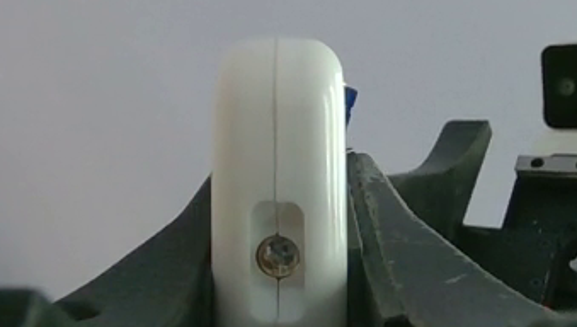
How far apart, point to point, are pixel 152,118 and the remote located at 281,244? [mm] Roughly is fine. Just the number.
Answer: 756
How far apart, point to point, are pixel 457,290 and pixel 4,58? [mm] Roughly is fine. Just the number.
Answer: 817
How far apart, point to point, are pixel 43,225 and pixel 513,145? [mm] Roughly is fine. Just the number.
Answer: 540
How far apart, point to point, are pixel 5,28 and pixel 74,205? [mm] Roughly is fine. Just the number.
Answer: 213
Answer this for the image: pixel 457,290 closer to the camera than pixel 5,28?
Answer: Yep.
